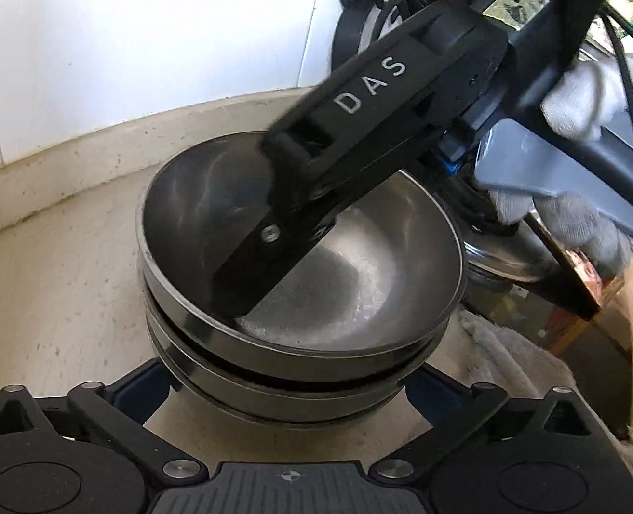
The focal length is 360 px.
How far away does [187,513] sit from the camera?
4.4cm

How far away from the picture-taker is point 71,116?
21.1 centimetres

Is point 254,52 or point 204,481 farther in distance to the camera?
point 254,52

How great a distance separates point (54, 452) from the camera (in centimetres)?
5.0

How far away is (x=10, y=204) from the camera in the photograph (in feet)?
0.621

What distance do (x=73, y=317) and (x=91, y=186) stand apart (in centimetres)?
13.1

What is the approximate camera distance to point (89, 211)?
227mm

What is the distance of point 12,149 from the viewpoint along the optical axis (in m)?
0.182

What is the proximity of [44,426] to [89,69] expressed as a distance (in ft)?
0.820

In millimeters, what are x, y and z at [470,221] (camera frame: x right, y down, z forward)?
(140, -34, 308)

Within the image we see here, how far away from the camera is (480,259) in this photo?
0.272 metres

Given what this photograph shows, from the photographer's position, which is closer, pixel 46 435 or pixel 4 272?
pixel 46 435

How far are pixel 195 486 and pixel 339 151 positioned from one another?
8.0 centimetres

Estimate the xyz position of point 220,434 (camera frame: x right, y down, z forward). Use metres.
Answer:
(-0.041, 0.077, 0.140)

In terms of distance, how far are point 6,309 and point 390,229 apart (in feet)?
0.724

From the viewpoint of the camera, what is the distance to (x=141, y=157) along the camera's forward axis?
10.74 inches

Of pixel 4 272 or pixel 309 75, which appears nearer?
pixel 4 272
